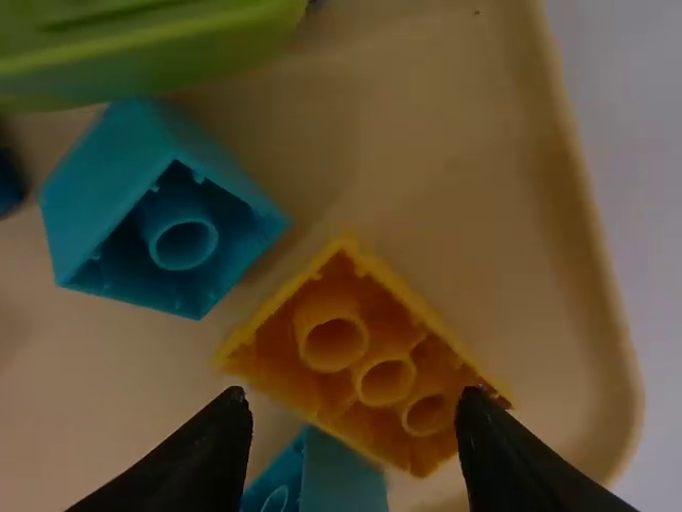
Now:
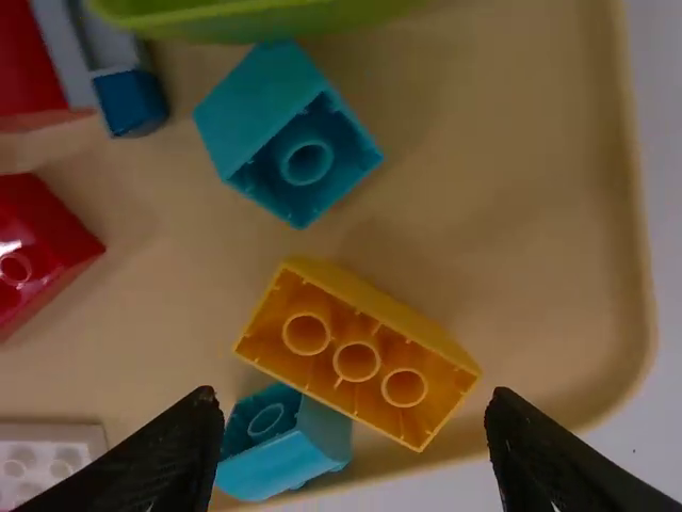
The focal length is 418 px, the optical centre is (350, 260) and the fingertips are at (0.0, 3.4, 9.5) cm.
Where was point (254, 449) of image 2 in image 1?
out of view
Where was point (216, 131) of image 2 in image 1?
[57, 221]
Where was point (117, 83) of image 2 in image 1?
out of view
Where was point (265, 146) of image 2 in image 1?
[112, 236]
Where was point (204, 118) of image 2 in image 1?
[46, 205]
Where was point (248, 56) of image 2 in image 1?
[98, 120]
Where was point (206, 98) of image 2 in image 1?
[47, 180]
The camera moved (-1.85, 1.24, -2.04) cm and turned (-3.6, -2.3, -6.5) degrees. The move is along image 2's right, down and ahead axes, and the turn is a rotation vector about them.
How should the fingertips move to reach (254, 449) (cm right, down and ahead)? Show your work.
In image 1: out of view, so can't triangulate
Estimated depth ≈ 11.5 cm
Right of the camera = (x − centre x) × depth / focal length = (254 − 350) × 11.5 / 418 = -2.6 cm
Down from the camera = (y − centre y) × depth / focal length = (449 − 260) × 11.5 / 418 = 5.2 cm
From the fingertips = (right, down, depth) − fingertips = (-2.6, 5.2, 11.5) − (0.0, 3.4, 9.5) = (-2.6, 1.8, 2.0) cm
Would closing now pinch that exact spot? no
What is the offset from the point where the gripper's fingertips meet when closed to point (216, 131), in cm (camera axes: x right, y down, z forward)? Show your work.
In image 1: (57, 221)
Lens distortion: small
Corrected for the turn = (57, 221) rotated by (3.6, 2.3, 6.5) degrees = (86, 164)
Disparity in x = 86 − 216 = -130 px
Pixels from centre = 86 − 350 = -264 px
Depth = (focal length × move right − pixels from centre × move ahead) / disparity = (418 × (-1.85) − (-264) × (-2.04)) / (-130) = (-773.3 − 538.56) / (-130) = -1311.86 / (-130) = 10.1 cm
Right of the camera = (x − centre x) × depth / focal length = (216 − 350) × 10.1 / 418 = -3.2 cm
Down from the camera = (y − centre y) × depth / focal length = (131 − 260) × 10.1 / 418 = -3.1 cm
From the fingertips = (right, down, depth) − fingertips = (-3.2, -3.1, 10.1) − (0.0, 3.4, 9.5) = (-3.2, -6.5, 0.6) cm
Would closing now pinch that exact spot? no
